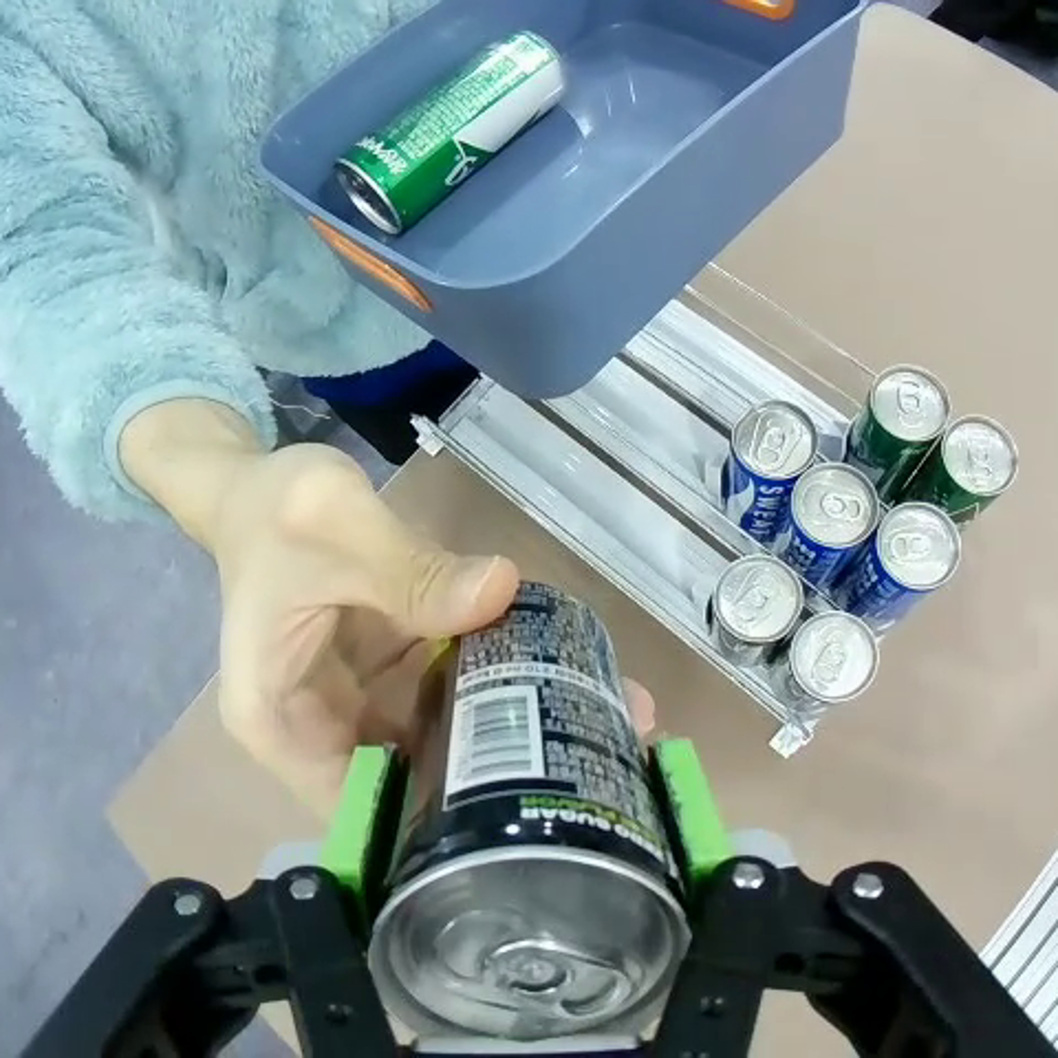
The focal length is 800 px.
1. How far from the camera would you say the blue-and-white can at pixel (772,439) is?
Depth: 17.9 in.
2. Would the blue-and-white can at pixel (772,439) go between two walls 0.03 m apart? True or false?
false
